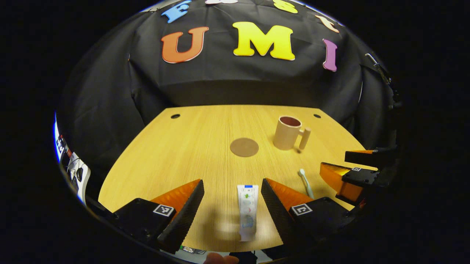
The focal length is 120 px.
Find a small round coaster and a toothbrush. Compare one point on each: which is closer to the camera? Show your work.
Small round coaster: pixel (243, 146), depth ~ 36.9 cm
Toothbrush: pixel (301, 171), depth ~ 26.5 cm
Compare the depths: 26.5 < 36.9
Answer: toothbrush
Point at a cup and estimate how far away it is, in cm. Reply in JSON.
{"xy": [283, 140], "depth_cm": 33.8}
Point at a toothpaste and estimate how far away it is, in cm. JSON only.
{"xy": [247, 190], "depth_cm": 23.9}
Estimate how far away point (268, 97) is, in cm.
64.2
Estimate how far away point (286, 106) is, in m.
0.680
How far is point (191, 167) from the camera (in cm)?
29.5
